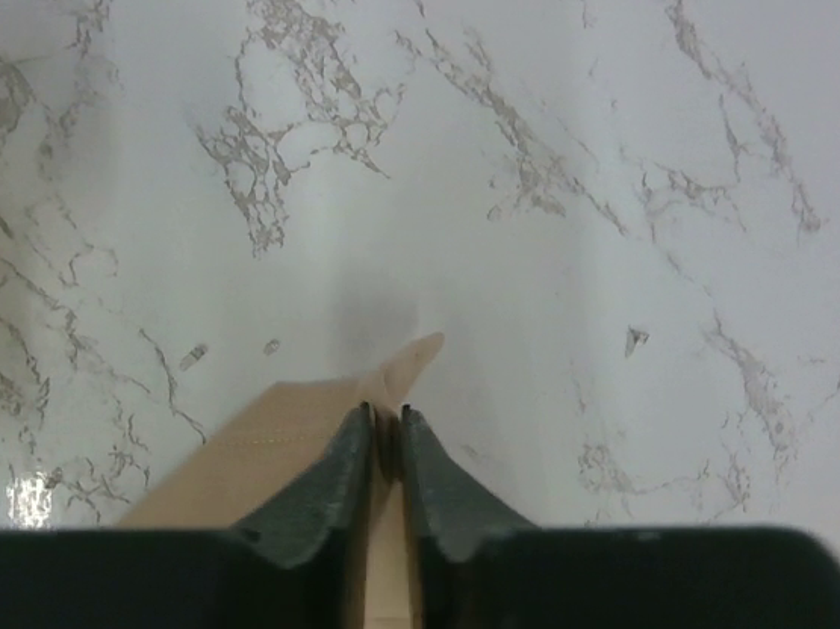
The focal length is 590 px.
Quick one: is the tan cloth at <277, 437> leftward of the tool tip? Yes.
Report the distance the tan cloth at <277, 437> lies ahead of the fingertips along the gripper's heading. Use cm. 2.4
